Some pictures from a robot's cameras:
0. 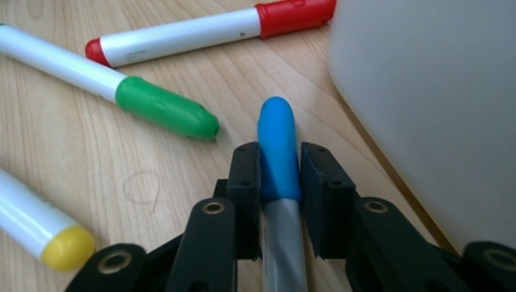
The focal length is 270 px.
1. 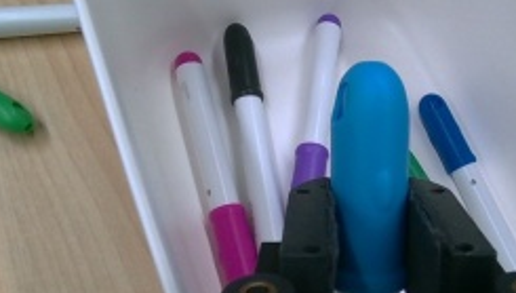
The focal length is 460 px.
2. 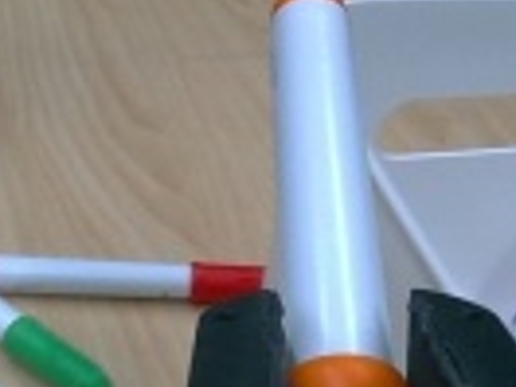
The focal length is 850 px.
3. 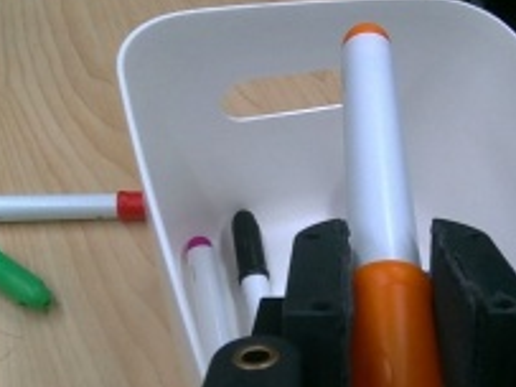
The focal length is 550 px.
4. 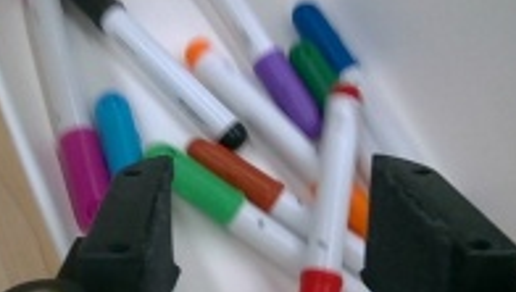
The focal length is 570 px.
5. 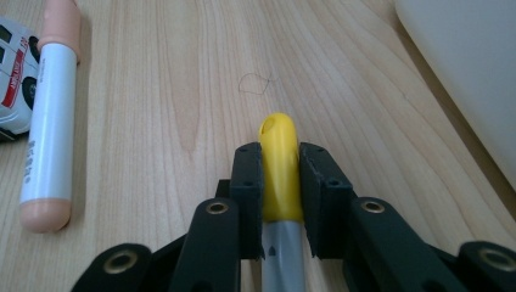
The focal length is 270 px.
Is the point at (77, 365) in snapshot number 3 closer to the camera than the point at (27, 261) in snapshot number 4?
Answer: No
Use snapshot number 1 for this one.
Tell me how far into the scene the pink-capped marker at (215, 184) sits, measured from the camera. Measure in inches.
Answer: About 9.1 inches
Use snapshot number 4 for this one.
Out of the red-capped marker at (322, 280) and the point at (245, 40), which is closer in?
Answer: The red-capped marker at (322, 280)
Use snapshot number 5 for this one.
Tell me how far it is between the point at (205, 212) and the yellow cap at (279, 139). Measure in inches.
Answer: About 1.6 inches
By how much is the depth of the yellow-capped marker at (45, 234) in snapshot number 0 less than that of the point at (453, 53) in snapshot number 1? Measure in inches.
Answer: 6.3 inches
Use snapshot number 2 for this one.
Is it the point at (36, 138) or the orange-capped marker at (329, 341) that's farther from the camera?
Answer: The point at (36, 138)
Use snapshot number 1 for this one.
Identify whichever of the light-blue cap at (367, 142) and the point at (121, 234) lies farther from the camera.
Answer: The point at (121, 234)
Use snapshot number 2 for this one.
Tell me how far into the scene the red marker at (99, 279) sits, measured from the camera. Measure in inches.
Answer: About 13.6 inches
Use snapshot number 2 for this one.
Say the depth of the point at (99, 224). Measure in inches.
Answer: About 15.4 inches
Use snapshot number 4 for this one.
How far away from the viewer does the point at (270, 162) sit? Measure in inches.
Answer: About 10.9 inches
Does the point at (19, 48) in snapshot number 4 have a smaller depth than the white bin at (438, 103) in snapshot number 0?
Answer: No
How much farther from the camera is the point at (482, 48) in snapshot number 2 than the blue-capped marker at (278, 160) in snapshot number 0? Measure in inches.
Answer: 8.0 inches
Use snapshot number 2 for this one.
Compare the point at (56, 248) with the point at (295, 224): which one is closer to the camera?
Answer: The point at (295, 224)
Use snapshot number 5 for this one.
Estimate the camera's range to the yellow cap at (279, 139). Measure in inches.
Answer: About 3.7 inches
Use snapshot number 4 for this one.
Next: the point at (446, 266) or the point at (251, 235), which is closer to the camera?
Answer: The point at (446, 266)
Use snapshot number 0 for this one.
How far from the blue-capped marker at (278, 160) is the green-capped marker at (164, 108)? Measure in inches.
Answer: About 2.1 inches
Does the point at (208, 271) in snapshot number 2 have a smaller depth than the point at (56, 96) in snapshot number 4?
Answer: No
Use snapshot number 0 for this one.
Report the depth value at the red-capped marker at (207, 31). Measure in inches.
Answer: About 5.3 inches
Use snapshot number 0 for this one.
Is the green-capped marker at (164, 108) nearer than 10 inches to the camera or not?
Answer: Yes
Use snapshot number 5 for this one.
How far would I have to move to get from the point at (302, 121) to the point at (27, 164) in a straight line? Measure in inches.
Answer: About 4.5 inches
